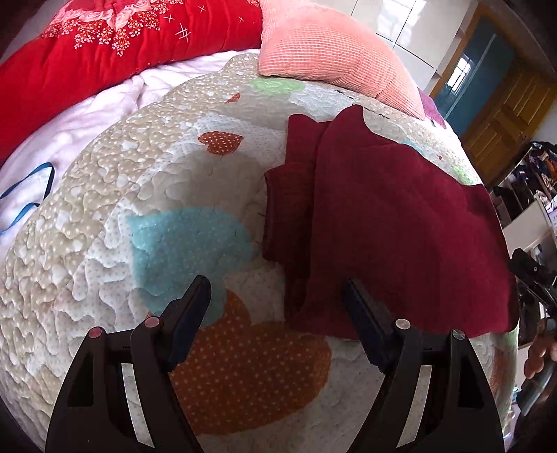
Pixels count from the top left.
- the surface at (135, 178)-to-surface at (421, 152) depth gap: 6 inches
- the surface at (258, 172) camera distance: 7 inches
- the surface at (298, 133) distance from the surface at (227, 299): 7 inches
